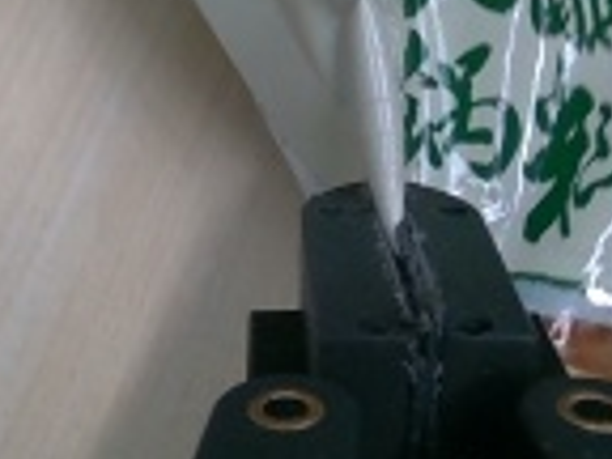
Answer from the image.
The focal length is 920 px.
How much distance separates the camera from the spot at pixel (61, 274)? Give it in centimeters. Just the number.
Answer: 12.1
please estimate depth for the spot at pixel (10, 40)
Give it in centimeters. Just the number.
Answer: 13.4
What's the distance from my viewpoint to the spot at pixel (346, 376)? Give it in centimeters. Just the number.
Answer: 7.7
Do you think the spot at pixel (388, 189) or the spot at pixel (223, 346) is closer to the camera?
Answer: spot at pixel (388, 189)
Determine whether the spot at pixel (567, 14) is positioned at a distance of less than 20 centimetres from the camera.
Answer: Yes
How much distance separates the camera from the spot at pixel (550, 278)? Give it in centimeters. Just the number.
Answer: 9.9
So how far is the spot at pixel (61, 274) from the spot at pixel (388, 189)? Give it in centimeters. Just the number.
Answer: 5.0
